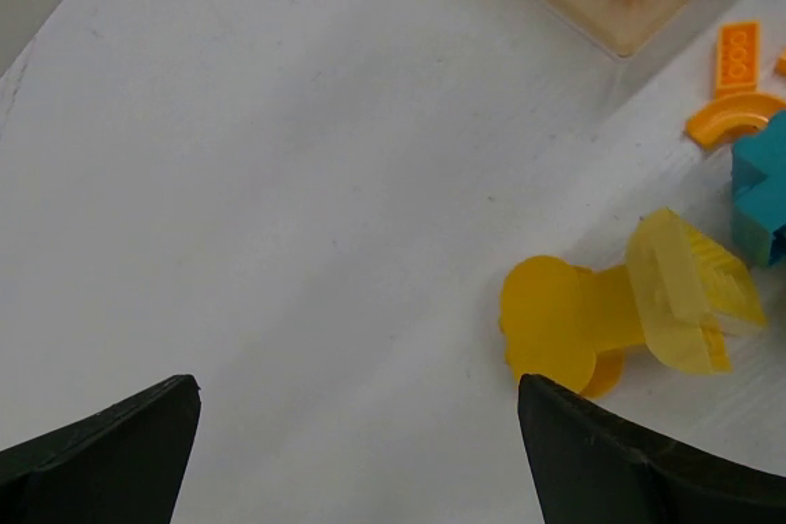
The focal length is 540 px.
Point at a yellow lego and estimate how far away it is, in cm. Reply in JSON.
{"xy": [681, 293], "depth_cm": 16.3}
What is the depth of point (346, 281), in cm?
30.8
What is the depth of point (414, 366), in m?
0.284
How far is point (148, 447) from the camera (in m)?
0.120
